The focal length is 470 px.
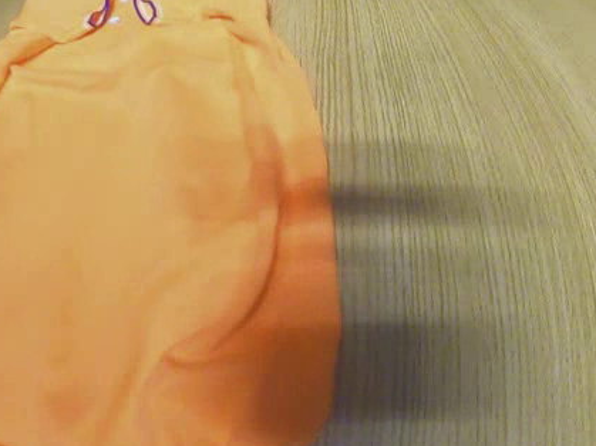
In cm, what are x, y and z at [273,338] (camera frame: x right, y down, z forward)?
(-0.8, 4.7, 15.9)

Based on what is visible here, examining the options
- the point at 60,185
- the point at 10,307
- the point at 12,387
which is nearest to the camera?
the point at 12,387

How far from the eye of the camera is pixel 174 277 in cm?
17.3

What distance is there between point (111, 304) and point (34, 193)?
0.09 metres

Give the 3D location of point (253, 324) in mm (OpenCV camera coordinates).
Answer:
(-16, 42, 161)

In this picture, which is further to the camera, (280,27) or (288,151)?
(280,27)

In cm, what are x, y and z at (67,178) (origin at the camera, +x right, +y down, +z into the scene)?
(-11.4, -3.0, 20.9)

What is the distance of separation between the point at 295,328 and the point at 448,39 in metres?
0.25

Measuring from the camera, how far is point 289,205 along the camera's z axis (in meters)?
0.19

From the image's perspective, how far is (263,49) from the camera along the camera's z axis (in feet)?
0.85

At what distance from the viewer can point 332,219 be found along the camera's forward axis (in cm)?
19.1

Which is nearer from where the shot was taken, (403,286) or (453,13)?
(403,286)

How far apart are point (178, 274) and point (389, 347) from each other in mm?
87

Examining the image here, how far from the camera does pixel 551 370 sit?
15.2cm

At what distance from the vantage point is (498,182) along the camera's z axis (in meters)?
0.20

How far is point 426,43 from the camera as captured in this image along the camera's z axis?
0.28m

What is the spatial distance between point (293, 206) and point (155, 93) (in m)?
0.12

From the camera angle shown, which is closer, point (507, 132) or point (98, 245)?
point (98, 245)

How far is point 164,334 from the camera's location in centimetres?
15.8

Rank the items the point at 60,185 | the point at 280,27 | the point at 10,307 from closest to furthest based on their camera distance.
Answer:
the point at 10,307, the point at 60,185, the point at 280,27

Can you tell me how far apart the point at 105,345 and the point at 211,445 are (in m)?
0.06

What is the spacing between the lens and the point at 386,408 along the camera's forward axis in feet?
0.48

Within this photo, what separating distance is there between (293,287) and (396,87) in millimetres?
150
